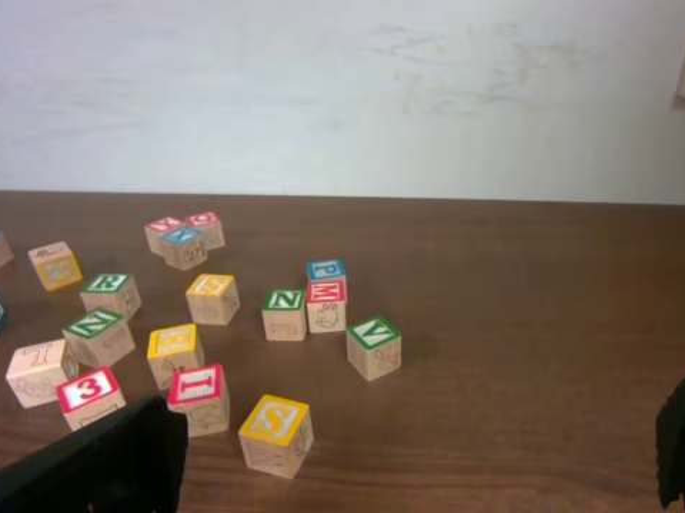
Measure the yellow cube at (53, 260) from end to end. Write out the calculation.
Physical size ≈ 4.0 cm
Edge pixels: (48, 245), (62, 285)
Size in pixels = √((62 − 48)² + (285 − 245)²) = 42 px
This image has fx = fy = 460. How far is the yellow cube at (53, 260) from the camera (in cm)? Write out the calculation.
Depth = focal length × physical size / size in pixels = 460 × 4.0 / 42 = 43.8 cm
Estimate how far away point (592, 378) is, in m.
0.340
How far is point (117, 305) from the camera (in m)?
0.377
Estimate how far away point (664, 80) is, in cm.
54.9
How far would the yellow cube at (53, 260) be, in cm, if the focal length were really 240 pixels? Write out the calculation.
Depth = focal length × physical size / size in pixels = 240 × 4.0 / 42 = 22.9 cm
